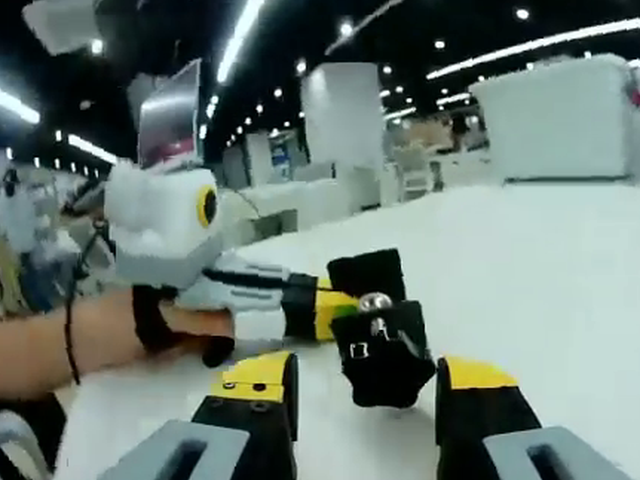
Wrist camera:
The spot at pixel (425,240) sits 39.0 cm from the camera.
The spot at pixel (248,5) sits 244.1 cm from the camera.
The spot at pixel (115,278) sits 17.9 cm from the camera.
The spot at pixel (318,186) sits 211.8 cm from the camera.
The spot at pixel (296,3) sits 304.0 cm from the camera.
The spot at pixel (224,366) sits 20.0 cm from the camera.
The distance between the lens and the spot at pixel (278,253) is 49.1 cm.
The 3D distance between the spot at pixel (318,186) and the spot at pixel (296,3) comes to 267.0 cm.
